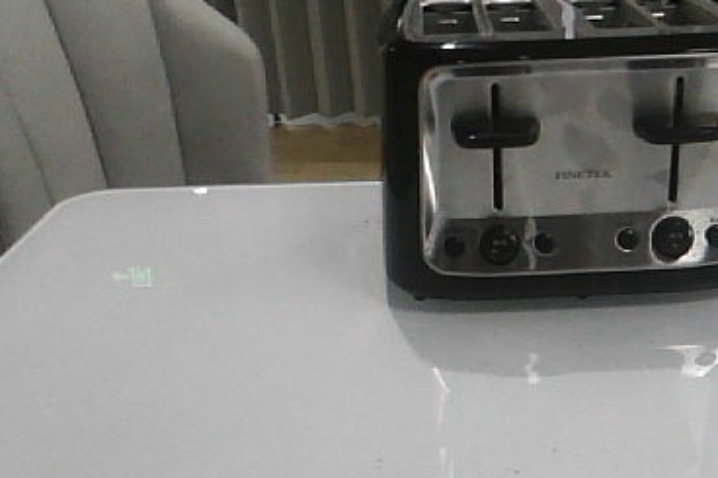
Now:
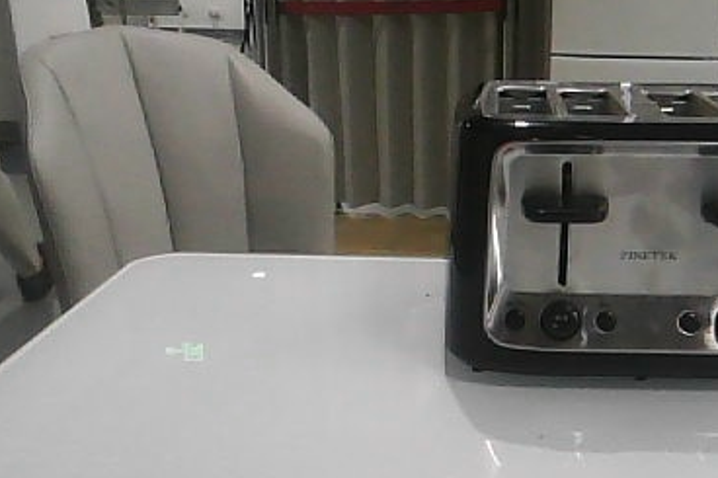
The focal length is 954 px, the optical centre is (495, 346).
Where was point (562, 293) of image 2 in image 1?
[500, 218]
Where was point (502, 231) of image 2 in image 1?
[434, 158]
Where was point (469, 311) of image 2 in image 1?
[407, 240]
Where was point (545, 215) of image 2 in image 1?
[476, 140]
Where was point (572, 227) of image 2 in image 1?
[504, 151]
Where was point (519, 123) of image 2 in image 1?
[444, 46]
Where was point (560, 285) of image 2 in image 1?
[497, 210]
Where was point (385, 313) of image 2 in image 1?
[325, 243]
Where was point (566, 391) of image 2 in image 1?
[510, 314]
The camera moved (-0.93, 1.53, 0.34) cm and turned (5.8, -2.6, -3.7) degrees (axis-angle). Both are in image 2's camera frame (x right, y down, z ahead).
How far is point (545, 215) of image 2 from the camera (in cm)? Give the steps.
Match in image 1: (476, 140)
Lens distortion: small
Corrected for the turn = (476, 140) rotated by (-5.8, 2.6, 3.7) degrees = (529, 240)
Shift in y = 240 - 215 = 25 px
Pixels from centre = 240 - 346 = -106 px
Depth = (focal length * move down - pixels from centre * move ahead) / shift = (954 * 1.53 - (-106) * 0.34) / 25 = (1459.62 - (-36.04)) / 25 = 1495.66 / 25 = 59.8 cm
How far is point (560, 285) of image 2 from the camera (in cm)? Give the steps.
Match in image 1: (497, 210)
Lens distortion: small
Corrected for the turn = (497, 210) rotated by (-5.8, 2.6, 3.7) degrees = (546, 309)
Shift in y = 309 - 285 = 24 px
Pixels from centre = 309 - 346 = -37 px
Depth = (focal length * move down - pixels from centre * move ahead) / shift = (954 * 1.53 - (-37) * 0.34) / 24 = (1459.62 - (-12.58)) / 24 = 1472.2 / 24 = 61.3 cm
